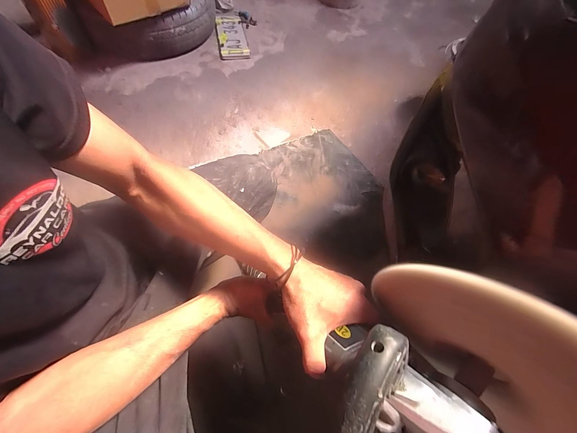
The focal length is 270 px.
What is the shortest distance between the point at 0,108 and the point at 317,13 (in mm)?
1750

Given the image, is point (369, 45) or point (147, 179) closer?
point (147, 179)

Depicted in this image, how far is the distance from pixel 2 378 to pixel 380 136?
1130 mm

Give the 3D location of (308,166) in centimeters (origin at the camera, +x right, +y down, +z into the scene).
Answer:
(7.1, -18.1, 97.5)

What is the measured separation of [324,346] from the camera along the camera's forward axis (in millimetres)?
290

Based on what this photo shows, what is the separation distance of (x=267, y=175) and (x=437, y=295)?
0.382 metres

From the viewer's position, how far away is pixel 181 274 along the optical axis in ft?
1.330

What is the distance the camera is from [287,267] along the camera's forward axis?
311mm

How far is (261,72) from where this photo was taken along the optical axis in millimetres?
1207

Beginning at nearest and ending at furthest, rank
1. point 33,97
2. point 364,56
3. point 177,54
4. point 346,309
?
1. point 33,97
2. point 346,309
3. point 177,54
4. point 364,56

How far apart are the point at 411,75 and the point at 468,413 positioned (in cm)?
135.2

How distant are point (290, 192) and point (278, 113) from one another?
0.403 meters

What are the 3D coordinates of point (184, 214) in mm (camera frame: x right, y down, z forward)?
(-126, -3, 324)

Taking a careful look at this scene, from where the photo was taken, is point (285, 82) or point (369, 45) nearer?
point (285, 82)

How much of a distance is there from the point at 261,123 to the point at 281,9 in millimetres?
913

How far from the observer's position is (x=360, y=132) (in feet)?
3.539

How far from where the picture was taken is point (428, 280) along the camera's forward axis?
23.9 cm

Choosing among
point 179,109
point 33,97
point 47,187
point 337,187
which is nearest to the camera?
point 33,97

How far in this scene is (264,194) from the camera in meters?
0.533

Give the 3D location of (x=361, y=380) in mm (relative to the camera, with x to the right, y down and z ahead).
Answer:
(52, 117, 192)

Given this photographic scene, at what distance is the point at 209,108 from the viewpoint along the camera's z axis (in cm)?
106.3

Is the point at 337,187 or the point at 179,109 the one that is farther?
the point at 179,109

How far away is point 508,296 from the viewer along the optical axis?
191 mm
